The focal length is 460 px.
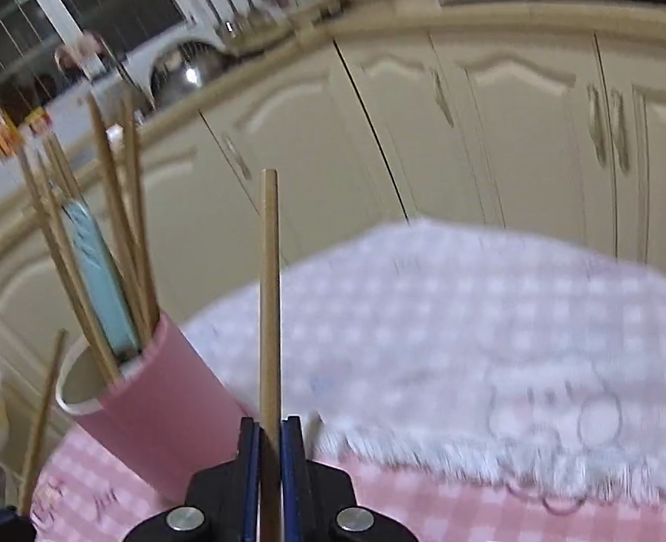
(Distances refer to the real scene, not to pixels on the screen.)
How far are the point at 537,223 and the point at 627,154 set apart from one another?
0.343 metres

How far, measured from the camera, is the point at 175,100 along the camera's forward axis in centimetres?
119.3

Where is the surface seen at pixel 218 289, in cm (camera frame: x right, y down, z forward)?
(-33.1, 5.2, 130.2)

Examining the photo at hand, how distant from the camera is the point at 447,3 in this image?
829 mm

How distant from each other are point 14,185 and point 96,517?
156.2cm

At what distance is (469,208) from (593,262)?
919 mm

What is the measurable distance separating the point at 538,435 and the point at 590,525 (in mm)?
57

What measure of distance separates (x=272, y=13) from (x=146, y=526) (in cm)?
184.8

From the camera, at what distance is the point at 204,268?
125.6 centimetres

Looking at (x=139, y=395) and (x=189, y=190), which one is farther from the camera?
(x=189, y=190)

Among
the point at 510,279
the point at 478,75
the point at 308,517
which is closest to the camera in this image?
the point at 308,517

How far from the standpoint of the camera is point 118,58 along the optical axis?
4.195 feet

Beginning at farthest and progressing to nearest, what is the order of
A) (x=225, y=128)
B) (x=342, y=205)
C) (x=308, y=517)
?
(x=342, y=205) → (x=225, y=128) → (x=308, y=517)

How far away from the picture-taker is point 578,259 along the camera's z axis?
290 millimetres

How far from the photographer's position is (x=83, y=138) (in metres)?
1.429

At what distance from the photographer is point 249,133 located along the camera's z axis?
3.849 feet

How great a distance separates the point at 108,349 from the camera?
250 millimetres

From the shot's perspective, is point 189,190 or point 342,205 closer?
point 189,190

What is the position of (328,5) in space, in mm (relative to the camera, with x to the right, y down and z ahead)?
(16, -967, 1464)

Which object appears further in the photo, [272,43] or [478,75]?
[272,43]

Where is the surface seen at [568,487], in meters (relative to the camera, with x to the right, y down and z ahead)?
(0.117, 0.098, 0.180)

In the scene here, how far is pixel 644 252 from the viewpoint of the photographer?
0.684 m

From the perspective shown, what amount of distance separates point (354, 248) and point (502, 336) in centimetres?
17.0
